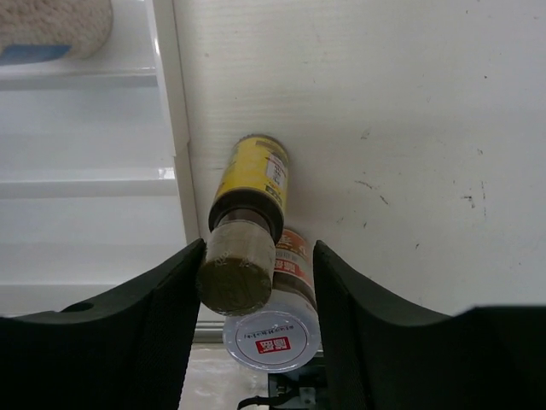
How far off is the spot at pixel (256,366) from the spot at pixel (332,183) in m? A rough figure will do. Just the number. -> 0.14
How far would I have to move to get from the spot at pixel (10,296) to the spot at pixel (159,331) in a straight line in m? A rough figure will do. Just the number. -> 0.30
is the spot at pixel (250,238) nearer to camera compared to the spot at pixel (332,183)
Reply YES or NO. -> YES
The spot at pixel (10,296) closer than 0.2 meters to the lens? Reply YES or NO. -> NO
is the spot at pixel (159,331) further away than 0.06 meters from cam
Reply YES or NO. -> YES
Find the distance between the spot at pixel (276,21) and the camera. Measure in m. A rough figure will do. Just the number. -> 0.21
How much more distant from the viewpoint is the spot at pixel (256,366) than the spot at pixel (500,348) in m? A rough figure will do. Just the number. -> 0.18
